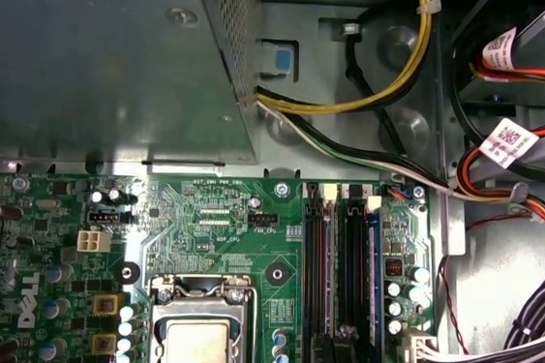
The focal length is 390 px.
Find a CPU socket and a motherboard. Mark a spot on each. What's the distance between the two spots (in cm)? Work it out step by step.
CPU socket: at (203, 315), depth ≈ 18.6 cm
Motherboard: at (153, 288), depth ≈ 18.8 cm
Difference across the image ≈ 2.8 cm
Depth difference = 18.8 - 18.6 = 0.2 cm
Distance = sqrt(difference across the image^2 + depth difference^2) = sqrt(2.8^2 + 0.2^2) = 2.8 cm
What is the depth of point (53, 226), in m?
0.19
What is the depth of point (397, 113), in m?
0.22
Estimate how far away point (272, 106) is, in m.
0.19
